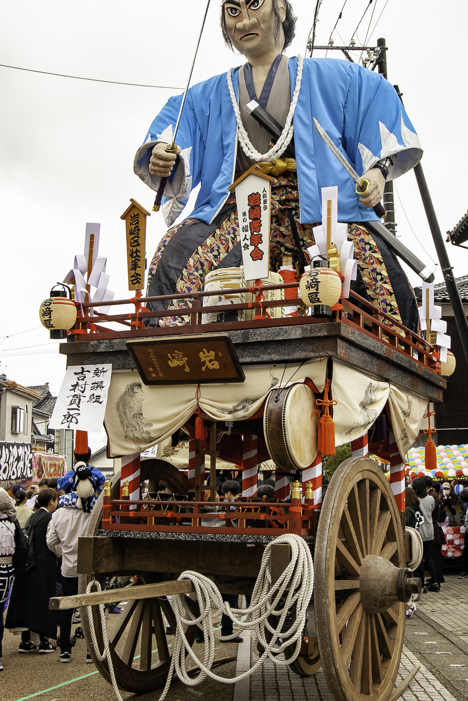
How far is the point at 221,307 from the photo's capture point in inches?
199

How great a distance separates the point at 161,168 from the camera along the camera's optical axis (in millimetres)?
6377

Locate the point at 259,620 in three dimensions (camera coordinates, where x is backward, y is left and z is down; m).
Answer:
(-4.31, -0.15, 1.62)

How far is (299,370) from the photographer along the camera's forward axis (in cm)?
477

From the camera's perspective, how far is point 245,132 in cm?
658

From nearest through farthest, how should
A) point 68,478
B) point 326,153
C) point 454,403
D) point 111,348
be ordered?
1. point 111,348
2. point 326,153
3. point 68,478
4. point 454,403

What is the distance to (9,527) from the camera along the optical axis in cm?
688

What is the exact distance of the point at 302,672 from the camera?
608cm

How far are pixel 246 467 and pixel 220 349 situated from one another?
244 cm

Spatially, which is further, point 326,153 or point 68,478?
point 68,478

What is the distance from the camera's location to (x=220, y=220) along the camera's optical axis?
21.9ft

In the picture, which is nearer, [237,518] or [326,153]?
[237,518]

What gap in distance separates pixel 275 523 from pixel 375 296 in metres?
2.48

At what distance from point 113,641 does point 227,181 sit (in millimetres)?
4010

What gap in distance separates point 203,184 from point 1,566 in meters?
4.07

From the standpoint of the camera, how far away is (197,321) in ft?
16.9

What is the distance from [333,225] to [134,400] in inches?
76.8

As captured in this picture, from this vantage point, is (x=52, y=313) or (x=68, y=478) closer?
(x=52, y=313)

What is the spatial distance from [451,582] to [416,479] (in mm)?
2758

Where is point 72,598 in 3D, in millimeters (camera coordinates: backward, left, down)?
(-3897, 875, 1342)

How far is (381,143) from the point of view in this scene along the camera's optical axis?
630cm

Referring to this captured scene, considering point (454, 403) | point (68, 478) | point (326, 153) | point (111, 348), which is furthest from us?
point (454, 403)

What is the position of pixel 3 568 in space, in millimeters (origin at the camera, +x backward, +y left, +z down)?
(-6723, 2150, 2027)
